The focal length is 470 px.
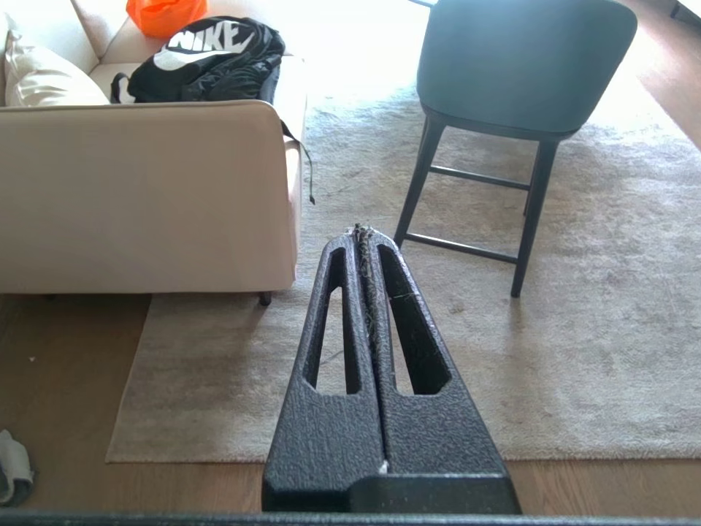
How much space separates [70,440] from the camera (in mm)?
1076

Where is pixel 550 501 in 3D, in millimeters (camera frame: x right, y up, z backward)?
(431, -518, -1038)

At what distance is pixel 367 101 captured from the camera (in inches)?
81.50

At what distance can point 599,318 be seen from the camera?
1356 mm

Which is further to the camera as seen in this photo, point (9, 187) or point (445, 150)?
point (445, 150)

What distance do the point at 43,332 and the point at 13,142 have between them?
64.5cm

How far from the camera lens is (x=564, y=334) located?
1314 mm

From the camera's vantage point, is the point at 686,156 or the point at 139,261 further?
the point at 686,156

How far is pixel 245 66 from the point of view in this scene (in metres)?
1.267

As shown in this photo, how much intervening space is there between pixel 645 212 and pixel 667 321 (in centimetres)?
44.9

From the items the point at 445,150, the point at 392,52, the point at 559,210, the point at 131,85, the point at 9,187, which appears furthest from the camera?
the point at 392,52

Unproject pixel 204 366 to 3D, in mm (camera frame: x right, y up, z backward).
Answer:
(-384, -272, -1207)

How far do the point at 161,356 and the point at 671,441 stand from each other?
126.9cm

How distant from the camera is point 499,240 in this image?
1.538 metres

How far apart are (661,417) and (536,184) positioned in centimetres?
64.1

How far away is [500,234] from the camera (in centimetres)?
155.8

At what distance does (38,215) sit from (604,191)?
5.713 ft

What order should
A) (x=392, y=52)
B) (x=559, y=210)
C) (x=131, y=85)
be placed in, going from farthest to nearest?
(x=392, y=52)
(x=559, y=210)
(x=131, y=85)

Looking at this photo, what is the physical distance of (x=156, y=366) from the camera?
1201 millimetres

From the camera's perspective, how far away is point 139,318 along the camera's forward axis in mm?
1302

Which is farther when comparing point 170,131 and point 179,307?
point 179,307

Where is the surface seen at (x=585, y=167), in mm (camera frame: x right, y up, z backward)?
(868, 353, -1799)

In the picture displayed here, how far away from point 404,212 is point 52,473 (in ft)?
3.555
